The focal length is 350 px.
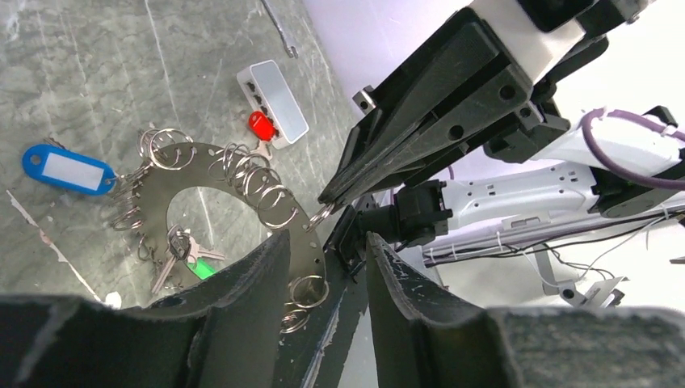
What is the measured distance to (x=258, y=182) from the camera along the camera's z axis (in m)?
0.182

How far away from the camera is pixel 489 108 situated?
0.611 ft

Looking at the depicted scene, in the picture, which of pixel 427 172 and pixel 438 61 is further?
pixel 427 172

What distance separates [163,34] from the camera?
1.083ft

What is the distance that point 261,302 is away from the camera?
94 mm

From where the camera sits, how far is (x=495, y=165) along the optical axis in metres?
0.760

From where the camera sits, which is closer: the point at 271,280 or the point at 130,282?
the point at 271,280

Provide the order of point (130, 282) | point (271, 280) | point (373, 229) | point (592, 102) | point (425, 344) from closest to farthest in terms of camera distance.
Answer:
point (425, 344), point (271, 280), point (130, 282), point (373, 229), point (592, 102)

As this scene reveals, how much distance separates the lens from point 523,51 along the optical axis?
18.6 cm

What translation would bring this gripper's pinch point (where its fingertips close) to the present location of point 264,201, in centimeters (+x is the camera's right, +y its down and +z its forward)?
(-3.4, -1.5, 3.5)

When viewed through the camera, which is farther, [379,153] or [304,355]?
[304,355]

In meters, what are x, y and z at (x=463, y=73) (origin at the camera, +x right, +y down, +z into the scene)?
(0.065, -0.065, 0.185)

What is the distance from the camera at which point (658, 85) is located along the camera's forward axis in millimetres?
610

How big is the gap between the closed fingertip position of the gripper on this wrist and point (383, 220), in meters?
0.402

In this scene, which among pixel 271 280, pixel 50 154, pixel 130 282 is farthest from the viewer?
pixel 130 282

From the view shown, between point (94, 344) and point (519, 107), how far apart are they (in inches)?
7.97

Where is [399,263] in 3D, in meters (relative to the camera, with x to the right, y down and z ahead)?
(0.017, 0.020, 0.104)

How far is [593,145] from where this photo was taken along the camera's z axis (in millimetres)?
345

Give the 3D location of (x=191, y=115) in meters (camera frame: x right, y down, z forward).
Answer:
(-0.144, -0.077, 0.333)

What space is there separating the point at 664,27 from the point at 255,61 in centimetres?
66.5

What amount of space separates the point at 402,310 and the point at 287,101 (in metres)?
0.425

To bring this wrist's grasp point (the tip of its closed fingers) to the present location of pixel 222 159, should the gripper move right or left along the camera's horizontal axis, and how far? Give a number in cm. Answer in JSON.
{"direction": "left", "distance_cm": 5.7}

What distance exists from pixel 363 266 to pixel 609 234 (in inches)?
23.06

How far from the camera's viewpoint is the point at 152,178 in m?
0.202

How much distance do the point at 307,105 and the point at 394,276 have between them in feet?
1.633

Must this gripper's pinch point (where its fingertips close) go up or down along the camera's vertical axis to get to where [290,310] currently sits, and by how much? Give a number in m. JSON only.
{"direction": "down", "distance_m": 0.052}

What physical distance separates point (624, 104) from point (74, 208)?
0.828 m
